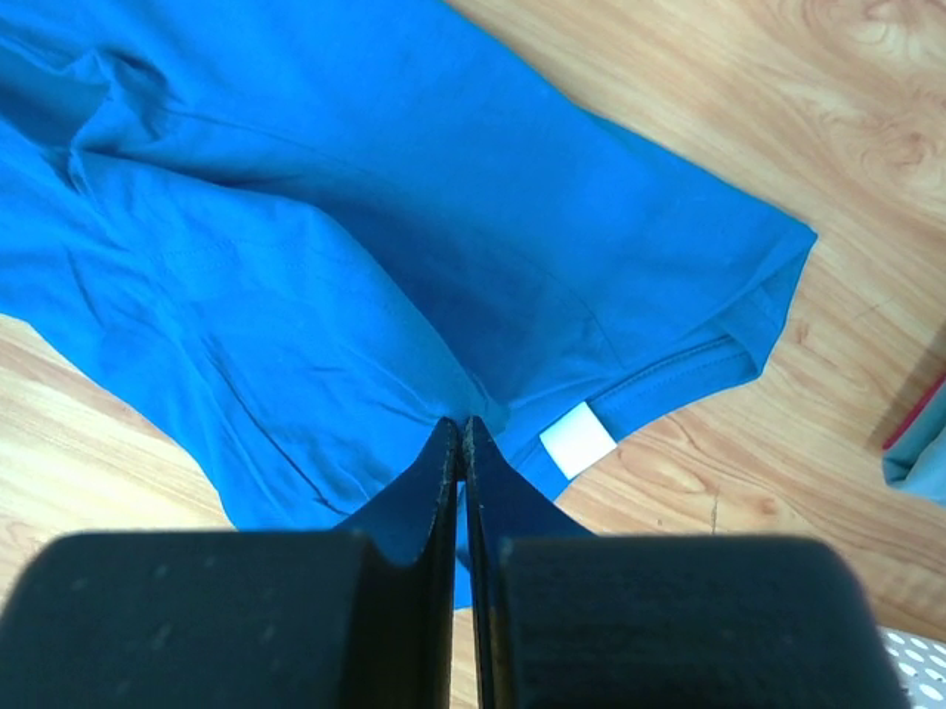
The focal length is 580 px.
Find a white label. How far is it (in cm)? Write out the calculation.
Pixel: (578, 440)
Edge pixels: (553, 459), (600, 423)
Apparent size = √((600 - 553)² + (459 - 423)²) = 59 px
True size ≈ 2.5 cm
Distance = focal length × true size / apparent size = 580 × 2.5 / 59 = 24.6 cm
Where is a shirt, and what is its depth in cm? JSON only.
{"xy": [339, 222], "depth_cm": 22.6}
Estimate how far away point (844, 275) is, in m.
0.224
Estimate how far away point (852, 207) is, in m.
0.216
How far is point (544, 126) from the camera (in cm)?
20.9
